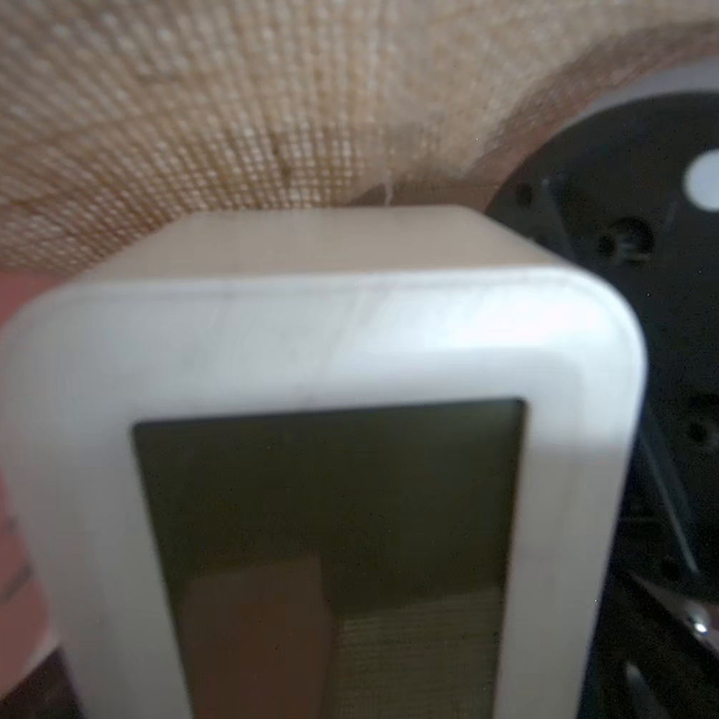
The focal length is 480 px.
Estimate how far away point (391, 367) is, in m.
0.052
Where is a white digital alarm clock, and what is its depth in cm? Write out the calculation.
Pixel: (312, 417)
Endpoints: (2, 468), (626, 468)
Apparent size = 626 - 2 = 624 px
Actual size ≈ 6.9 cm
Depth = focal length * actual size / apparent size = 480 * 6.9 / 624 = 5.3 cm
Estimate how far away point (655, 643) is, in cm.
7.2
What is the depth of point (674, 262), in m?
0.079
